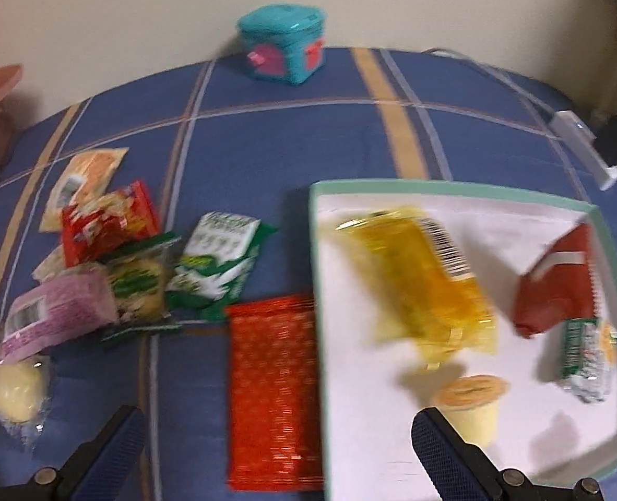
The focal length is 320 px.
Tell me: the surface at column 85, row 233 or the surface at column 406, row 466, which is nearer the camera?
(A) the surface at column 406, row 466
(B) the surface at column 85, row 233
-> A
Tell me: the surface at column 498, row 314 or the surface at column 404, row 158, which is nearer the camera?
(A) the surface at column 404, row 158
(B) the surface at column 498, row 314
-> B
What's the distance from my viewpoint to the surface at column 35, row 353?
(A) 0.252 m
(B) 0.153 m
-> B
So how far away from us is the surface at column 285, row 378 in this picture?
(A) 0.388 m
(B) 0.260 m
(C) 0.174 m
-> C
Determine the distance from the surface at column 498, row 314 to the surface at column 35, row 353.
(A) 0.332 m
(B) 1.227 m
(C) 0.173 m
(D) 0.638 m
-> A
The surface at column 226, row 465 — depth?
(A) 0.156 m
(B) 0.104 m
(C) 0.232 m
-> A
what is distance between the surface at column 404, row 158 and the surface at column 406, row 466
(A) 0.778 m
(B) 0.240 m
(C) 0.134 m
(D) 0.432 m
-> B
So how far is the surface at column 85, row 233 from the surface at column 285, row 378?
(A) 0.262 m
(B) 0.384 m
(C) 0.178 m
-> C
